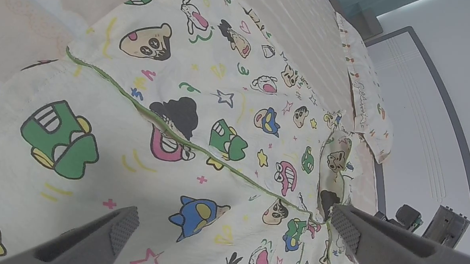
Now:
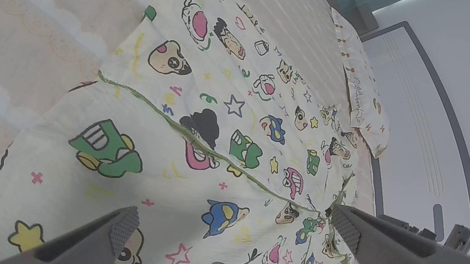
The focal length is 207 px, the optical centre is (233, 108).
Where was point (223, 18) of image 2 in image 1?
[227, 20]
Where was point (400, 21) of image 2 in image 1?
[404, 26]
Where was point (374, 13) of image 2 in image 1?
[378, 18]
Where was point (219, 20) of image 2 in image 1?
[223, 22]
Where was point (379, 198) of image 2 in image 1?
[381, 203]
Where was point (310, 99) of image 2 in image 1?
[315, 103]
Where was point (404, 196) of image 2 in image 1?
[407, 202]
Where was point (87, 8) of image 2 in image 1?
[95, 10]
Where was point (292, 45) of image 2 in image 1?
[297, 50]
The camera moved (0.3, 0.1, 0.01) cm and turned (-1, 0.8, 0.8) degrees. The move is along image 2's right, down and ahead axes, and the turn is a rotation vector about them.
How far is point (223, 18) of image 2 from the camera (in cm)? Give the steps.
Same point in image 1: (227, 20)
Lens distortion: too large to triangulate
Depth ≈ 26.6 cm
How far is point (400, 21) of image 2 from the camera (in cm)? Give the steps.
Same point in image 1: (404, 26)
Lens distortion: too large to triangulate
Depth ≈ 115.1 cm
